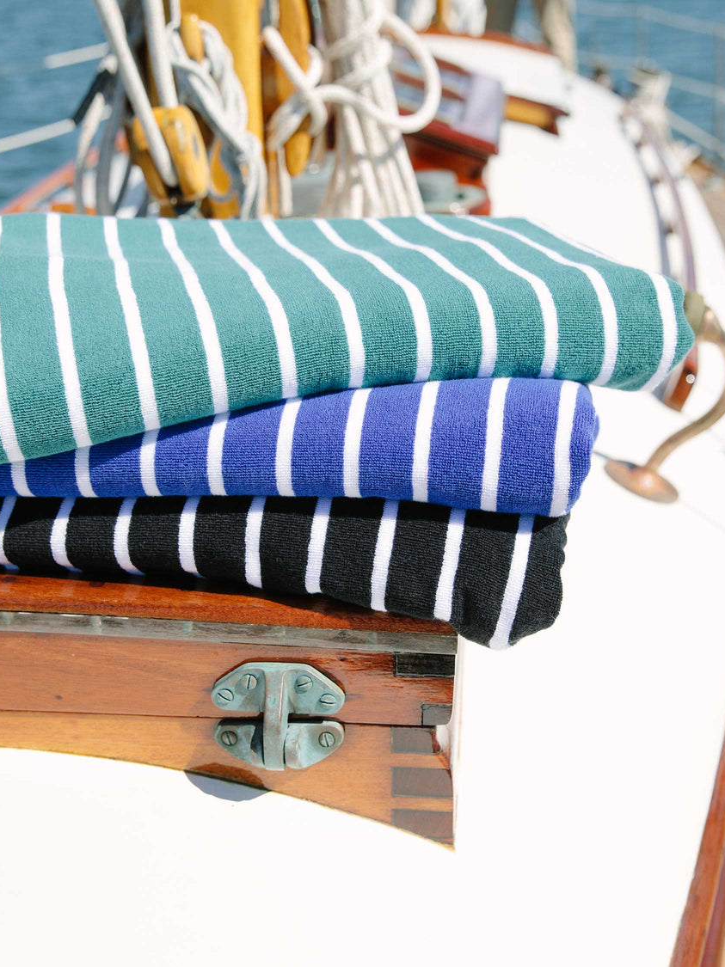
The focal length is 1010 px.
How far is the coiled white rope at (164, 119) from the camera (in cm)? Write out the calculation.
Edge pixels: (177, 0), (177, 216)
Actual size ≈ 24.9 cm
Apparent size = 216 − 0 = 216 px
Distance = focal length × actual size / apparent size = 1010 × 24.9 / 216 = 116.4 cm
